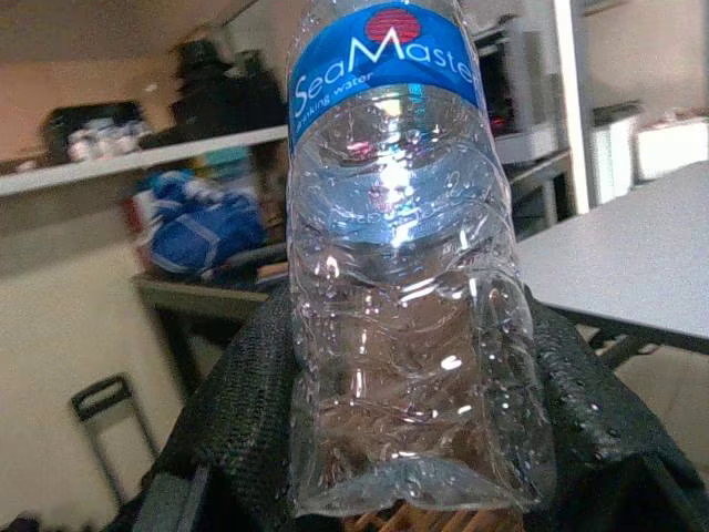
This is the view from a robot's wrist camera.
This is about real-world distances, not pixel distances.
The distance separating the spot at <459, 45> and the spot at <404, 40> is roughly 0.6 inches.
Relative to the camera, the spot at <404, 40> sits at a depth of 3.4 inches.
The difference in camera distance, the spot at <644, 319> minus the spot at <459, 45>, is 12.0 inches.
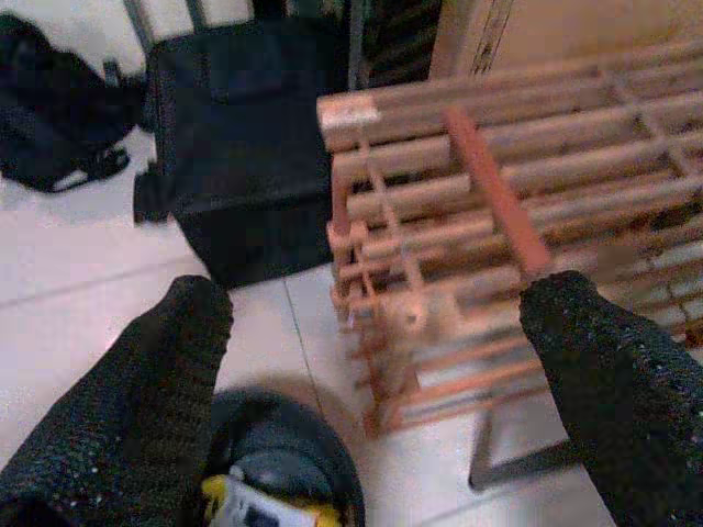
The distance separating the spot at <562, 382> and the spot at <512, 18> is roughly 15.2 inches.
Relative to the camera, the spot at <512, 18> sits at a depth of 15.0 inches.
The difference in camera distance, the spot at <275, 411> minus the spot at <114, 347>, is 17.8 inches.
